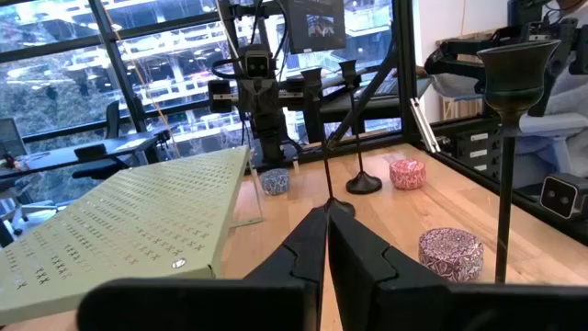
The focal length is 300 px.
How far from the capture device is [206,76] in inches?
129.21

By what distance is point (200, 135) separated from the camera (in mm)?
3415

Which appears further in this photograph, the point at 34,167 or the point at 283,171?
the point at 34,167

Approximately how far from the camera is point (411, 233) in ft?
1.363

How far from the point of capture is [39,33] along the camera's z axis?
2.990 m

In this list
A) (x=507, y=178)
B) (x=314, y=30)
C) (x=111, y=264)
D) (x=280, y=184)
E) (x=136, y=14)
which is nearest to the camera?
(x=507, y=178)

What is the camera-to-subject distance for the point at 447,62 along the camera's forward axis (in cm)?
92.9

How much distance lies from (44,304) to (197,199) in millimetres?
143

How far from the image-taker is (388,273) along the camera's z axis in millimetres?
61

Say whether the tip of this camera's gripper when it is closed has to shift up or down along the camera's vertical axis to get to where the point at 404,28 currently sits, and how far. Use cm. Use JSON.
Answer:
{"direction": "up", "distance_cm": 35.0}

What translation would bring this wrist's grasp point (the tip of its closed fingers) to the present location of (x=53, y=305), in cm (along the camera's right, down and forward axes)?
(-16.8, 7.0, 8.2)

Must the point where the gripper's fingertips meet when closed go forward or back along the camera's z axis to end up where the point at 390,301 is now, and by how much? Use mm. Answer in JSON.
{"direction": "back", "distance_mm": 58}

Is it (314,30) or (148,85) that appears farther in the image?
(148,85)

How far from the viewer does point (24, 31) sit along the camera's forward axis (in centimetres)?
297.3

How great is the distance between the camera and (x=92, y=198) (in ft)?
1.237

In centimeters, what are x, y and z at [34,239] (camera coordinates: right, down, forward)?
(-25.5, 6.9, 28.5)

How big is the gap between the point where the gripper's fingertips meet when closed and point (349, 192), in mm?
475

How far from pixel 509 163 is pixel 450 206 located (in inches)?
12.75

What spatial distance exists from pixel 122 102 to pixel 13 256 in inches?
140.05

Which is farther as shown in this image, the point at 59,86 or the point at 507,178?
the point at 59,86

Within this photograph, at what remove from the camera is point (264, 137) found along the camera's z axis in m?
0.749

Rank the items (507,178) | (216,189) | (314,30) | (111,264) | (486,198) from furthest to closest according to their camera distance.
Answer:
(314,30), (486,198), (216,189), (111,264), (507,178)

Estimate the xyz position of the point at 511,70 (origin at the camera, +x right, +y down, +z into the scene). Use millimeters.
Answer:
(102, -47, 140)

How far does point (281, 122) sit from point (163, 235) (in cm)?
52.3

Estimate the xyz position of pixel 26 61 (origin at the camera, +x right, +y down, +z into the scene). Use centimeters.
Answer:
(-280.9, -111.2, 305.7)

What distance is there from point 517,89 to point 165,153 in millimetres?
2669

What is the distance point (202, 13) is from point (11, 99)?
7.408ft
